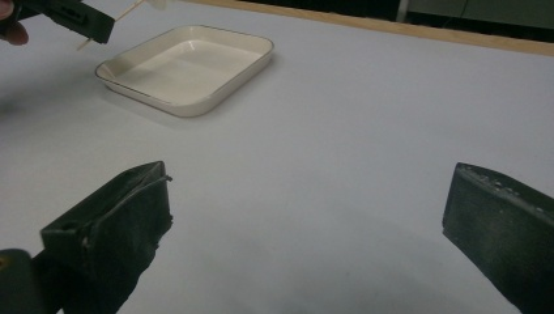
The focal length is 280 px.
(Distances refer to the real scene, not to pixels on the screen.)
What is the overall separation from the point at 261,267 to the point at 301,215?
40mm

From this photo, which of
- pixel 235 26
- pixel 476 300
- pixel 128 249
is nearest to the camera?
pixel 128 249

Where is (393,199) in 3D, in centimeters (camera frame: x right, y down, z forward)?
(7.6, 2.7, 18.3)

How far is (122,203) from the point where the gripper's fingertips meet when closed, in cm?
6.6

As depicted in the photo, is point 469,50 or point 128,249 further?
point 469,50

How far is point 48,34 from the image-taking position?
0.419 metres

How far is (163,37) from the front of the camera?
1.153ft

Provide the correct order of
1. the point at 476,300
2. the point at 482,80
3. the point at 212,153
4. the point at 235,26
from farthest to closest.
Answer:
the point at 235,26
the point at 482,80
the point at 212,153
the point at 476,300

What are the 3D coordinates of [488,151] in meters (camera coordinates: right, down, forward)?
(0.157, -0.005, 0.208)

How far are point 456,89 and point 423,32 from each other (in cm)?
15.8

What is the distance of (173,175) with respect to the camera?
20.6cm

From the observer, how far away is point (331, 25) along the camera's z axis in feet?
1.286

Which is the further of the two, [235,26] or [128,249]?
[235,26]

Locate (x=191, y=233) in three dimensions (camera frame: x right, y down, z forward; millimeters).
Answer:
(-51, 46, 172)

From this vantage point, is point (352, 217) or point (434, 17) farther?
point (434, 17)

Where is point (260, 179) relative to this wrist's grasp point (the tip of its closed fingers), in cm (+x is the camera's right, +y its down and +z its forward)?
(-2.0, 0.7, 8.7)

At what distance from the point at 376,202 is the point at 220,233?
0.100m

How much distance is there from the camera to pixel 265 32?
1.264 ft

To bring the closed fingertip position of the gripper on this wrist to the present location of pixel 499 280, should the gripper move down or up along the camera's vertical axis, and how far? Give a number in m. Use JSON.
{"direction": "down", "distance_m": 0.022}

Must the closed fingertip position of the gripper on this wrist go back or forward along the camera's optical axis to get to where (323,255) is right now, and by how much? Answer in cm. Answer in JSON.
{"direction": "forward", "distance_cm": 4.6}

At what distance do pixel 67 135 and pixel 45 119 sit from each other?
0.139ft

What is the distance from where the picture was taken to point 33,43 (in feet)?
1.301

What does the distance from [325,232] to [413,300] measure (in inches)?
2.16

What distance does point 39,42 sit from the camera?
39.8 centimetres

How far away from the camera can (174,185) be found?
199mm

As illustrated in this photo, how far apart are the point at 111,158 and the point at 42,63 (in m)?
0.238

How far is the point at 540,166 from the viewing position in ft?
0.640
